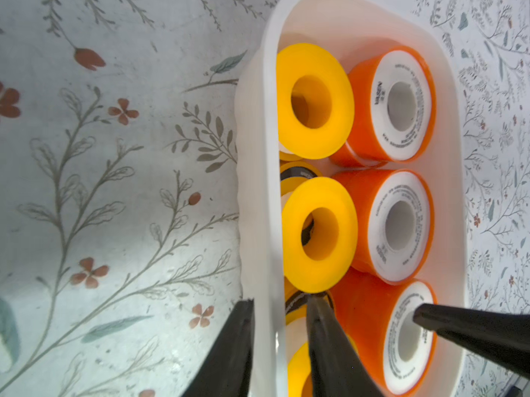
### What's the left-right and up-down distance between where the gripper is pointing and the orange spool at (391, 196)? Use a full sentence.
For the TCP to aim directly at the orange spool at (391, 196), the required in-plane correction is 2.6 inches to the right and 0.1 inches up.

### Advance the TCP 2 inches along its approach direction: would it remain short of the orange spool at (391, 196)? Write 1 for yes and 0 for no.
1

